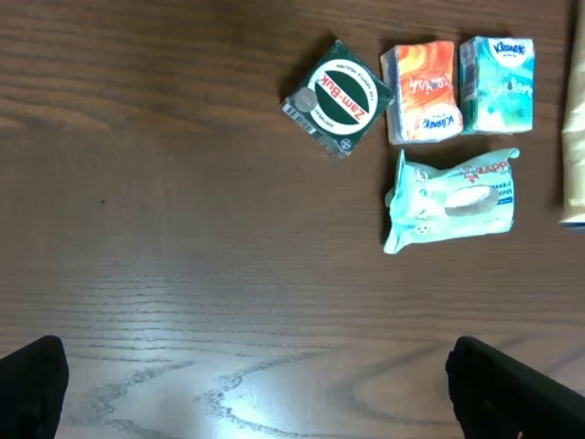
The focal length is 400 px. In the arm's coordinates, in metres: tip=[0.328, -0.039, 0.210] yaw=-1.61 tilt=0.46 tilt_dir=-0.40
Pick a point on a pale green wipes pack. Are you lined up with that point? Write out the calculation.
Pale green wipes pack: pixel (452, 203)
Going straight down, the gripper lands at: (203, 256)
Gap right in the image ~ 0.186 m
Gap up in the image ~ 0.044 m
Image right, in the arm's axes = (cos(yaw), sin(yaw)) = (cos(-1.61), sin(-1.61)) = (-0.039, -0.999)
Image up, in the arm's axes = (-sin(yaw), cos(yaw)) = (0.999, -0.039)
Move = gap right * image right + gap up * image up = 0.186 * (-0.039, -0.999) + 0.044 * (0.999, -0.039) = (0.037, -0.188) m
Target = tip + move = (0.328, -0.039) + (0.037, -0.188) = (0.365, -0.227) m
Length of the move = sqrt(0.037**2 + (-0.188)**2) = 0.192 m
Lined up (within 0.02 m)? 0.192 >= 0.02, so no
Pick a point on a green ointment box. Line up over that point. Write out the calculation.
Green ointment box: pixel (341, 98)
Going straight down, the gripper lands at: (203, 256)
Gap right in the image ~ 0.099 m
Gap up in the image ~ 0.121 m
Image right, in the arm's axes = (cos(yaw), sin(yaw)) = (cos(-1.61), sin(-1.61)) = (-0.039, -0.999)
Image up, in the arm's axes = (-sin(yaw), cos(yaw)) = (0.999, -0.039)
Move = gap right * image right + gap up * image up = 0.099 * (-0.039, -0.999) + 0.121 * (0.999, -0.039) = (0.117, -0.104) m
Target = tip + move = (0.328, -0.039) + (0.117, -0.104) = (0.445, -0.143) m
Length of the move = sqrt(0.117**2 + (-0.104)**2) = 0.157 m
Lined up to begin with (within 0.02 m)? 0.157 >= 0.02, so no
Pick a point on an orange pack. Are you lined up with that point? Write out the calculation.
Orange pack: pixel (417, 66)
Going straight down, the gripper lands at: (203, 256)
Gap right in the image ~ 0.156 m
Gap up in the image ~ 0.147 m
Image right, in the arm's axes = (cos(yaw), sin(yaw)) = (cos(-1.61), sin(-1.61)) = (-0.039, -0.999)
Image up, in the arm's axes = (-sin(yaw), cos(yaw)) = (0.999, -0.039)
Move = gap right * image right + gap up * image up = 0.156 * (-0.039, -0.999) + 0.147 * (0.999, -0.039) = (0.141, -0.162) m
Target = tip + move = (0.328, -0.039) + (0.141, -0.162) = (0.469, -0.201) m
Length of the move = sqrt(0.141**2 + (-0.162)**2) = 0.215 m
Lined up (within 0.02 m)? 0.215 >= 0.02, so no
